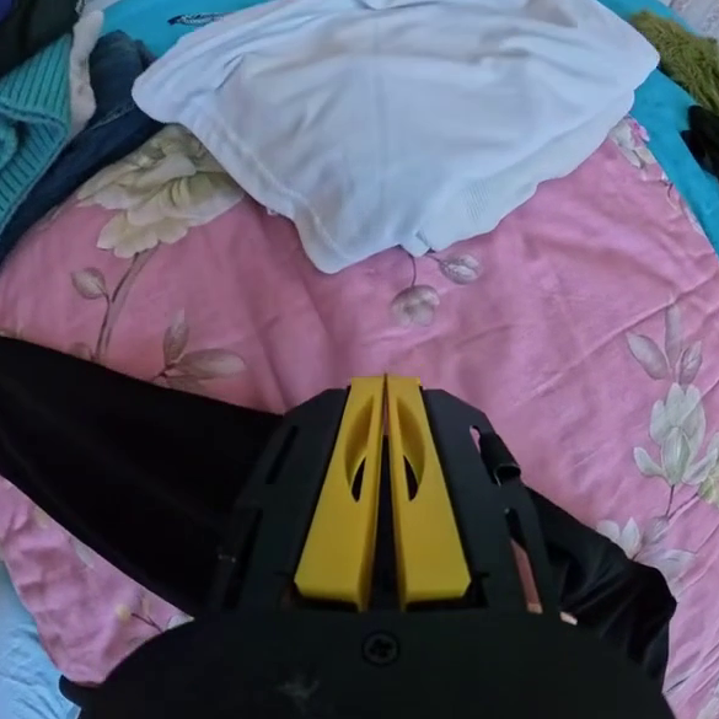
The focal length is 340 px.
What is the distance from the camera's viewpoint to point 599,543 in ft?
0.559

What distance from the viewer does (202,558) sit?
182mm

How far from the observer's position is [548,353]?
0.224 metres

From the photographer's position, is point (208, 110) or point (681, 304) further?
point (681, 304)

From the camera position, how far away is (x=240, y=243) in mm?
235

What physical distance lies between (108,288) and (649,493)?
462 millimetres

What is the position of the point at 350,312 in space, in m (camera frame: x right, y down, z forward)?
(-0.006, -0.031, 0.225)

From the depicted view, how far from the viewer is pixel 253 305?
0.742 ft

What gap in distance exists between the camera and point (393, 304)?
227mm

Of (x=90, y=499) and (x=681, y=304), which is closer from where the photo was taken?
(x=90, y=499)

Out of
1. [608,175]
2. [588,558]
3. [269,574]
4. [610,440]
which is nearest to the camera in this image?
[269,574]

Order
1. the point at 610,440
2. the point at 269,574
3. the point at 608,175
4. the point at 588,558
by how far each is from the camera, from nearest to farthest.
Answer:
the point at 269,574 → the point at 588,558 → the point at 610,440 → the point at 608,175

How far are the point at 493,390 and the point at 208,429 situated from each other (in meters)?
0.185

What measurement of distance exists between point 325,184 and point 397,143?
4.7 cm

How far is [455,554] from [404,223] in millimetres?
166

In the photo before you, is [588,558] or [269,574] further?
[588,558]

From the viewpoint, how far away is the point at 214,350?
0.715 feet

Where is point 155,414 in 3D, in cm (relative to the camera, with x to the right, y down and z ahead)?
(-13.2, 3.4, 19.9)

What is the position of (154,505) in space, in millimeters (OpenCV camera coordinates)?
(-133, 91, 187)

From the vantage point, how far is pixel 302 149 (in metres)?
0.177

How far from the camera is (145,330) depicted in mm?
217

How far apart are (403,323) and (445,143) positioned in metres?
0.114

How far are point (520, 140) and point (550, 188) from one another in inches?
4.48
